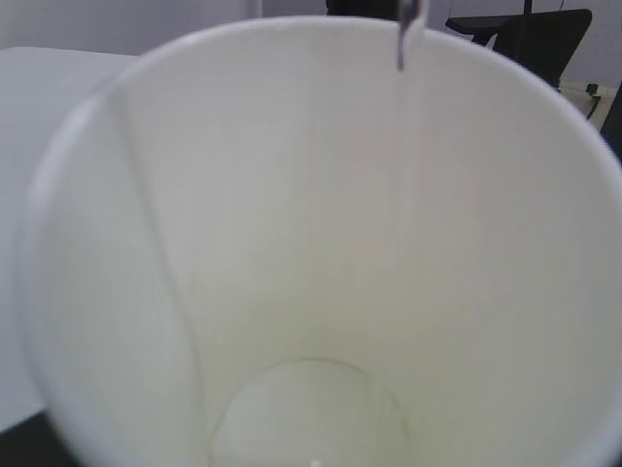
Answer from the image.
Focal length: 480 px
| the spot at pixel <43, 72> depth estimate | 57.2 centimetres |
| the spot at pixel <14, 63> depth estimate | 58.6 centimetres |
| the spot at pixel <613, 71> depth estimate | 193.7 centimetres |
